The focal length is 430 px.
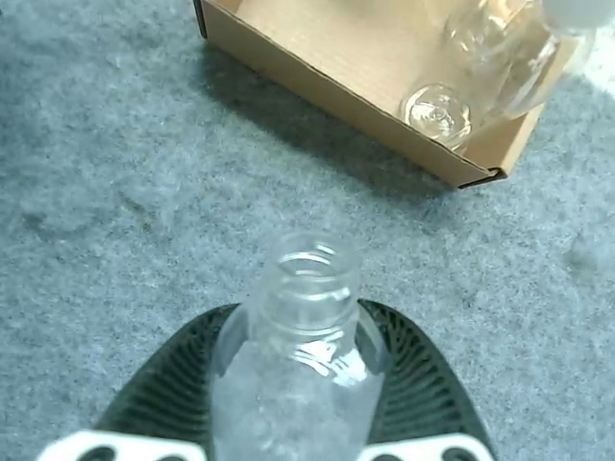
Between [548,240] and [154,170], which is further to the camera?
[548,240]

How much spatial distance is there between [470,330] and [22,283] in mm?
212

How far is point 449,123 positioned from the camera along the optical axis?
0.733ft

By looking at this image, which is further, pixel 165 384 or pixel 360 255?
pixel 360 255

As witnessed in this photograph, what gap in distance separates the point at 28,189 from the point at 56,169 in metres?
0.015

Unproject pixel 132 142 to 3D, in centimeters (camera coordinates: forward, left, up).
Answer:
(20.4, 8.7, 4.2)

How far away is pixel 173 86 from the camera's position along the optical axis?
20.8cm

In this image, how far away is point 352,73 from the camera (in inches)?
8.61

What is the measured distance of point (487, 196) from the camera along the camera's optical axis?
22.6cm

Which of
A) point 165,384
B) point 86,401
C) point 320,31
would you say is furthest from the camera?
point 320,31

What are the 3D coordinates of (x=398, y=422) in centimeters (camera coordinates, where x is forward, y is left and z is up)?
(8.2, -1.5, -3.6)

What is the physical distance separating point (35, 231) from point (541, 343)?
9.87 inches

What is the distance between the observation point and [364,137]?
219 millimetres

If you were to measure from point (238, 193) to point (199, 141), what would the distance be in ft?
0.102

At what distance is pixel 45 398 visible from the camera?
0.627 ft

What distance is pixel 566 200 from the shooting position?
23.3 cm

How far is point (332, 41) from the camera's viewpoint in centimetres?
21.9

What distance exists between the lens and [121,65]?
20.6 cm

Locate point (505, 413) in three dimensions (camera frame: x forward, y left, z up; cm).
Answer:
(21.9, -9.5, -9.2)

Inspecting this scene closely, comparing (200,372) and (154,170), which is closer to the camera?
(200,372)

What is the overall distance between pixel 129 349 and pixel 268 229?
0.083 meters

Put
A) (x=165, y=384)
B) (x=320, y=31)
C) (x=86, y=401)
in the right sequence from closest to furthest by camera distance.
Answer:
1. (x=165, y=384)
2. (x=86, y=401)
3. (x=320, y=31)

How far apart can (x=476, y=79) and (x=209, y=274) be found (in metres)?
0.168
